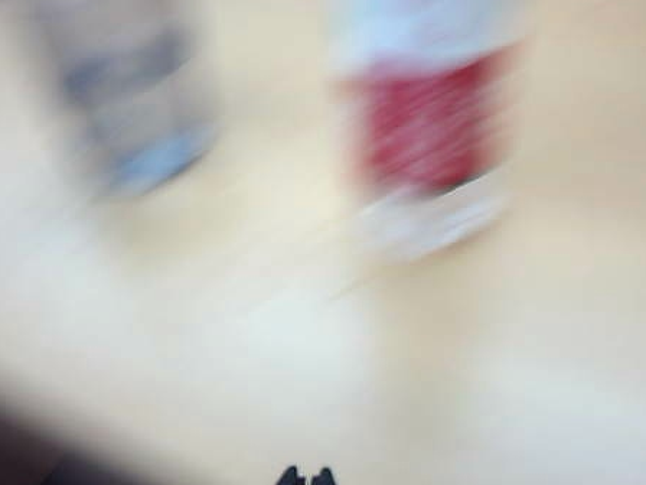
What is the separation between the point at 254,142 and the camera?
0.37 m

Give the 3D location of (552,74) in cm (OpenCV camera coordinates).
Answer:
(13.5, -9.9, 37.8)

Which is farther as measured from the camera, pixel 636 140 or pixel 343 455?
pixel 636 140

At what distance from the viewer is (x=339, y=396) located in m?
0.24

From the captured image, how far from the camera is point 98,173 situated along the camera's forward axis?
1.199ft

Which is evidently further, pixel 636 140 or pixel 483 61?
pixel 636 140

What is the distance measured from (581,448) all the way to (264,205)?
18.3cm

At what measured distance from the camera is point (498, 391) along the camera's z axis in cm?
22.8

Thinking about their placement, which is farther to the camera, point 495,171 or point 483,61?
point 495,171

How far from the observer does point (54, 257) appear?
12.55 inches

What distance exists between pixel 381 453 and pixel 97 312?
14.1 centimetres

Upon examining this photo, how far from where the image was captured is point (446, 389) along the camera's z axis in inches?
9.15

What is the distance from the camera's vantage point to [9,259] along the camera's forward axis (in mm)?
323

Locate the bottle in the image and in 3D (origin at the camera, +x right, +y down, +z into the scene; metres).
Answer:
(434, 85), at (0.041, -0.057, 0.236)

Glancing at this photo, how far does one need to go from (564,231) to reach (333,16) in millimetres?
268

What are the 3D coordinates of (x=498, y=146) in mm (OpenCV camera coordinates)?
(91, -50, 335)

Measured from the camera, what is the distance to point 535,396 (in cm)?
22.4

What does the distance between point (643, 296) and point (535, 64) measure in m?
0.19
